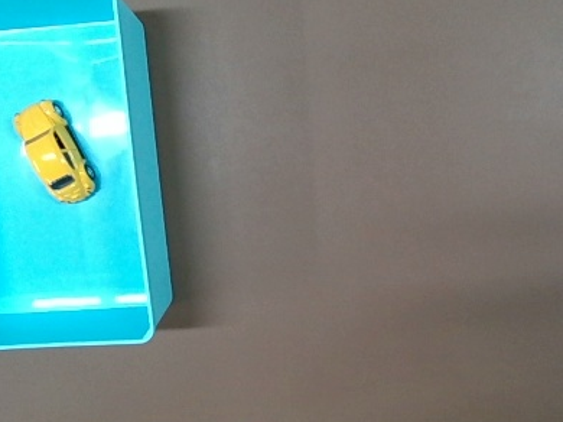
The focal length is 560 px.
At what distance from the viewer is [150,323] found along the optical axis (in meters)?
0.519

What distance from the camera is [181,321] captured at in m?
0.623

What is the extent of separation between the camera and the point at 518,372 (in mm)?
595

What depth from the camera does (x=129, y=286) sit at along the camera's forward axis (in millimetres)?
625

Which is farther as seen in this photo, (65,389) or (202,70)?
(65,389)

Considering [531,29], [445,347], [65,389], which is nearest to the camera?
[531,29]

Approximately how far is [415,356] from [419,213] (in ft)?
0.523

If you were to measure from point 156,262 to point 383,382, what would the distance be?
28.1 centimetres

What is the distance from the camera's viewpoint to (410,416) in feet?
2.005

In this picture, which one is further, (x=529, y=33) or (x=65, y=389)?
(x=65, y=389)

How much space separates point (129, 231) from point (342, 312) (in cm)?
24.9

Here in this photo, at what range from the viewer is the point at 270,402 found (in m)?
0.623

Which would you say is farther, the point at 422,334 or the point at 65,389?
the point at 65,389

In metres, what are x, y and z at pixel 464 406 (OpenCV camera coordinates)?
(0.206, 0.221, 0.605)

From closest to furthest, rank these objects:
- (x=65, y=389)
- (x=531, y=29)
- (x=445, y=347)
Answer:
(x=531, y=29), (x=445, y=347), (x=65, y=389)

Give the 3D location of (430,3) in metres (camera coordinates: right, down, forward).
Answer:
(0.150, -0.206, 0.568)

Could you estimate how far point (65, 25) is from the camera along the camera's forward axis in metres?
0.603

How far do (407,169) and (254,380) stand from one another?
0.945 feet

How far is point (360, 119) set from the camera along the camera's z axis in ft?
1.918

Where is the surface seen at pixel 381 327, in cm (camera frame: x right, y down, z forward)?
(11.1, 12.8, 60.4)

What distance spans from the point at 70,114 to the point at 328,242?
30.5 centimetres

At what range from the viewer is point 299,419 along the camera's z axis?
622 mm

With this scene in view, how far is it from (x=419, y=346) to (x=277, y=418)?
0.181m
